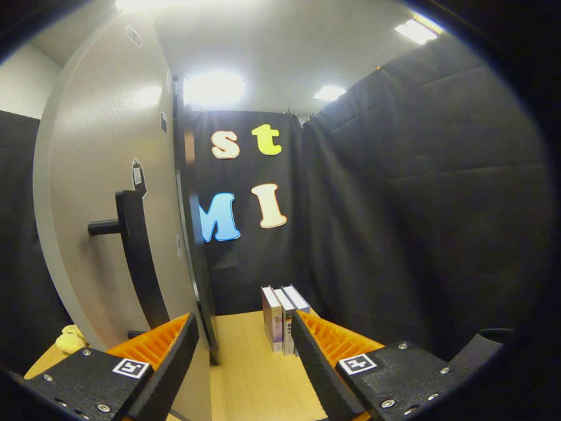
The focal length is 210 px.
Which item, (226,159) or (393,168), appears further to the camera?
(226,159)

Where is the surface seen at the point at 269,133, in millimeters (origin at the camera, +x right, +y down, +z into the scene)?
(-58, -598, 1366)

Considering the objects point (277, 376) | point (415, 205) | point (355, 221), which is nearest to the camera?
point (277, 376)

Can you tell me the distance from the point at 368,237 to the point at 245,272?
27.04 inches

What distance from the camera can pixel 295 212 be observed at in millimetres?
1297

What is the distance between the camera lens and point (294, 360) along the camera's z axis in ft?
1.674

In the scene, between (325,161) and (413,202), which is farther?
(325,161)

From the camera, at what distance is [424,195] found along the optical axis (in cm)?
63.9

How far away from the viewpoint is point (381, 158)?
2.654ft

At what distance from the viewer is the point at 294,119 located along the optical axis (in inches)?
57.80

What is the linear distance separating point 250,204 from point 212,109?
2.813 ft

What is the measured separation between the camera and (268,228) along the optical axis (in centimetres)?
122.1

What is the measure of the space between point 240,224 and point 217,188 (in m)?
0.274

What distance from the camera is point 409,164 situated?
0.681 meters

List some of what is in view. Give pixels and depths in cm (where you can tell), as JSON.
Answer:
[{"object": "grey cabinet door", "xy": [104, 197]}, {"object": "wooden table", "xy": [250, 379], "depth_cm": 40.8}]

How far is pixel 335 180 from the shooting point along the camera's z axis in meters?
1.127

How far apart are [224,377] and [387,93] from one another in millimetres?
1301

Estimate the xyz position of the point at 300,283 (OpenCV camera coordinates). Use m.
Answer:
(0.135, 0.507, 1.228)
